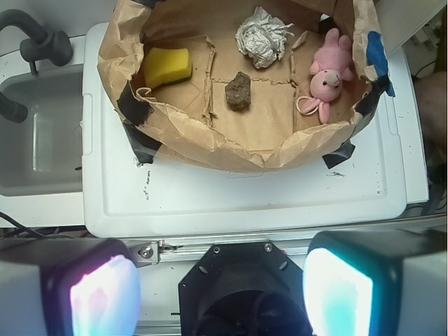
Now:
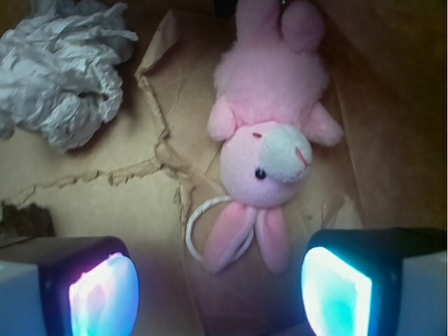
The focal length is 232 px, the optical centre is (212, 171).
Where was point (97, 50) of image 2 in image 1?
[282, 37]
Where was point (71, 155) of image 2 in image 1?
[257, 70]
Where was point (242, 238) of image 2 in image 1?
[313, 108]
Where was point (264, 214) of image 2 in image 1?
[322, 103]
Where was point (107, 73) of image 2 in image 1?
[282, 44]
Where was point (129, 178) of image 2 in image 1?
[277, 83]
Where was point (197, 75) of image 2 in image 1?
[308, 53]
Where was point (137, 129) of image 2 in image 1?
[283, 67]
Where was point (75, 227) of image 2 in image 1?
[256, 95]
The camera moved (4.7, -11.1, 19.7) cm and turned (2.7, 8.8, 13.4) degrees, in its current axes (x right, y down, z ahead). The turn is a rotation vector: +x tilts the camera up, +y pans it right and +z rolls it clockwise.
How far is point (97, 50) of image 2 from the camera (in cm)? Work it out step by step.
Same point in image 1: (282, 37)
Lens distortion: too large to triangulate
Depth by eye ≈ 8.4 cm
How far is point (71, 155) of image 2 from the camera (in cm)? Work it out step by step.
Same point in image 1: (257, 70)
Lens distortion: small
Without the rotation = (257, 70) rotated by (-2.7, -8.8, -13.4) degrees = (198, 80)
Shift in x = 198 - 71 = 127 px
Pixels from centre = 198 - 212 = -14 px
Depth = (focal length · move right - pixels from centre · move ahead) / shift = (232 · 4.7 - (-14) · 19.7) / 127 = (1090.4 - (-275.8)) / 127 = 1366.2 / 127 = 10.8 cm
